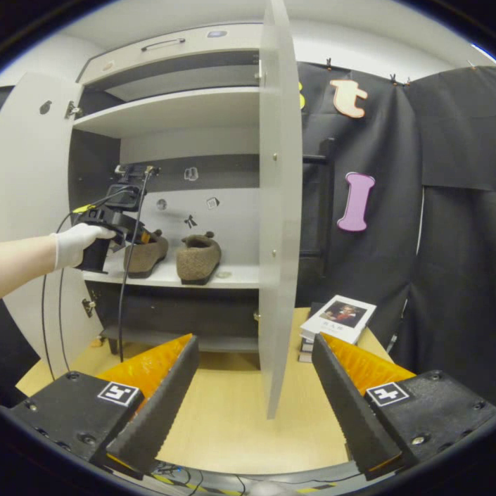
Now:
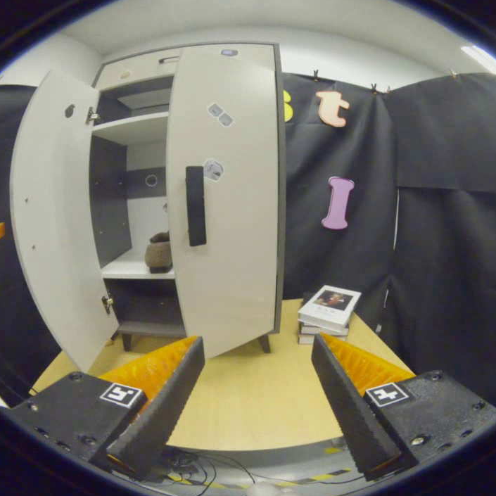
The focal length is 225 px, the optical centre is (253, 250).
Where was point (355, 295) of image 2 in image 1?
[369, 308]
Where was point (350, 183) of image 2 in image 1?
[370, 180]
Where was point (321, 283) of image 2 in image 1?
[333, 293]
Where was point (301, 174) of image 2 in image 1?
[315, 168]
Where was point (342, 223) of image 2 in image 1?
[361, 224]
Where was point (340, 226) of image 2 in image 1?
[357, 227]
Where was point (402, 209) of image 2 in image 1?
[426, 210]
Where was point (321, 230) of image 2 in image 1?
[336, 232]
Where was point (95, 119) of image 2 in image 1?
[76, 113]
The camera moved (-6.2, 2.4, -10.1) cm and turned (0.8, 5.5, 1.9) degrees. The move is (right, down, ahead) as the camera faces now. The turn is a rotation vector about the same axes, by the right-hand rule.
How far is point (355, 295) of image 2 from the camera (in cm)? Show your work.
Same point in image 1: (369, 308)
Lens distortion: too large to triangulate
Estimated depth ≈ 81.6 cm
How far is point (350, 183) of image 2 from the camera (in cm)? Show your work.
Same point in image 1: (370, 180)
Lens distortion: too large to triangulate
Estimated depth ≈ 102.5 cm
